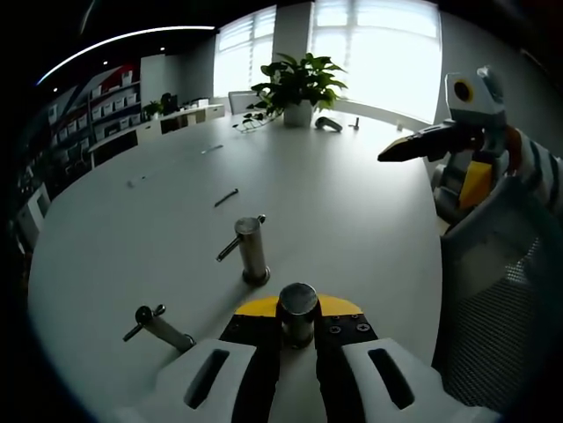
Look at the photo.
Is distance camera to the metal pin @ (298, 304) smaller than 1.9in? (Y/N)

N

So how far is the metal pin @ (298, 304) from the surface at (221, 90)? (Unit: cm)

Around 438.6cm

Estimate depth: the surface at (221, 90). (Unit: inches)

Around 122.9in

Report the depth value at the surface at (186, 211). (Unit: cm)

Around 24.3cm

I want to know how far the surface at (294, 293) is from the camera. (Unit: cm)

Around 9.3cm

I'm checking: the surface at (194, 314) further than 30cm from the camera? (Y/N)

N

